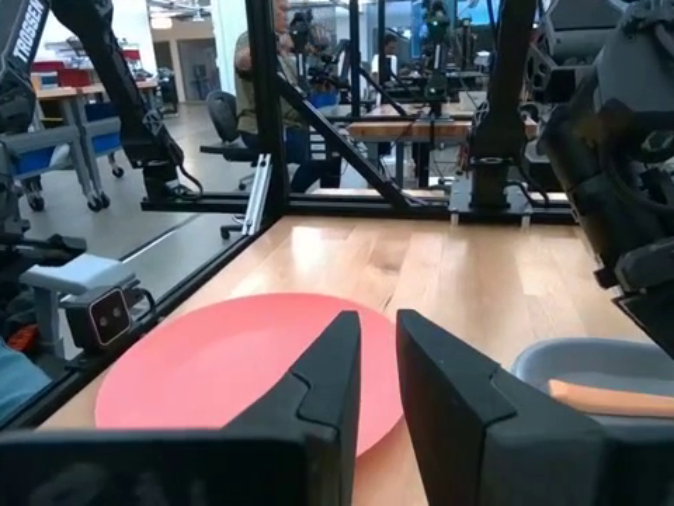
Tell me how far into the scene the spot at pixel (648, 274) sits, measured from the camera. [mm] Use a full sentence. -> The camera is separated from the spot at pixel (648, 274) by 276mm.
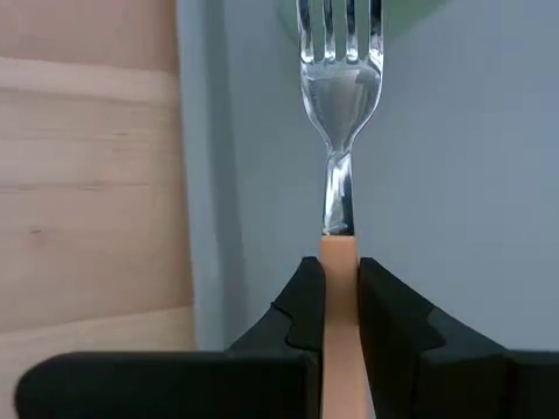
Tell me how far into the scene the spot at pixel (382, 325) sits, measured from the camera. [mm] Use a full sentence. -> The camera is separated from the spot at pixel (382, 325) by 67mm.
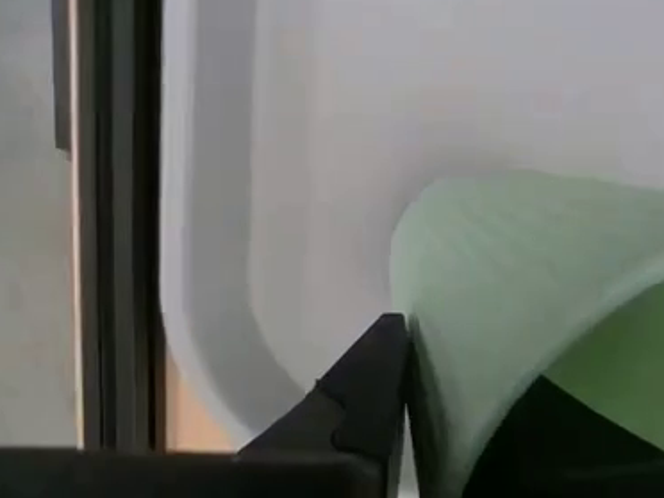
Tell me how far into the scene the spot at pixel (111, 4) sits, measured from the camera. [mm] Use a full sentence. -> The camera is separated from the spot at pixel (111, 4) by 197mm.
